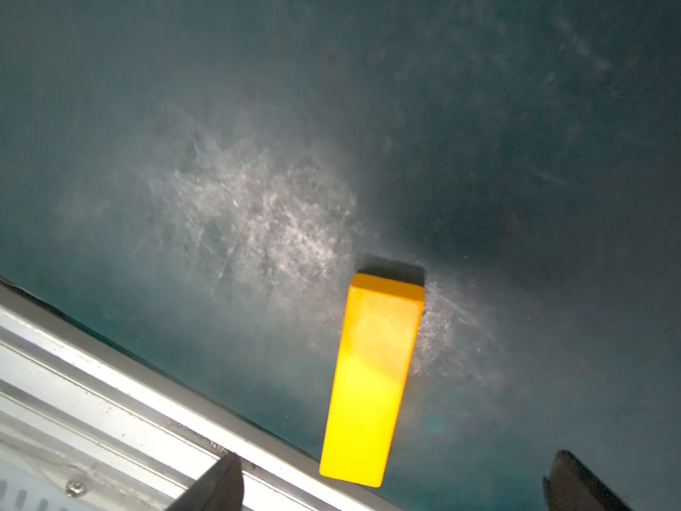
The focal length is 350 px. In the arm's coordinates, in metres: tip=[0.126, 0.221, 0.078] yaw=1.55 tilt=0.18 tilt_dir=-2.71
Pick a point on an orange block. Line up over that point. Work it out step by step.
Orange block: pixel (376, 382)
Spot straight below the gripper: (396, 371)
Error right in the picture ~ -0.008 m
Error up in the picture ~ -0.006 m
Picture right, in the arm's axes = (cos(yaw), sin(yaw)) = (cos(1.55), sin(1.55)) = (0.021, 1.000)
Picture up, in the arm's axes = (-sin(yaw), cos(yaw)) = (-1.000, 0.021)
Move = error right * picture right + error up * picture up = -0.008 * (0.021, 1.000) + (-0.006) * (-1.000, 0.021) = (0.006, -0.008) m
New position = tip + move = (0.126, 0.221) + (0.006, -0.008) = (0.132, 0.213) m
Distance to move = sqrt(0.006**2 + (-0.008)**2) = 0.010 m
Lined up to begin with (within 0.02 m)? 0.010 < 0.02, so yes
